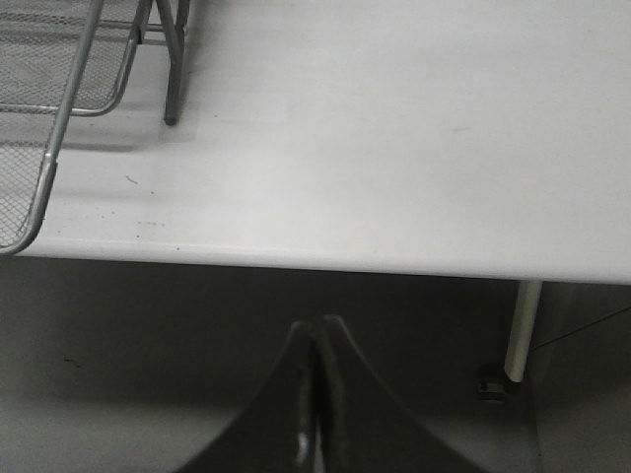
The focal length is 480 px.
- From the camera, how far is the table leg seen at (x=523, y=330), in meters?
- 0.915 m
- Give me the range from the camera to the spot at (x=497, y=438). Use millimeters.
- 993 mm
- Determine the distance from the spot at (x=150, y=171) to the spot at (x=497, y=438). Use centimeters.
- 91.8 cm
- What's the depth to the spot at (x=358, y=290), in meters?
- 1.115 m
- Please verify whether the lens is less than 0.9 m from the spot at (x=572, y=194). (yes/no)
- Yes
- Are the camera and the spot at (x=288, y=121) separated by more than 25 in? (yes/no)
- No
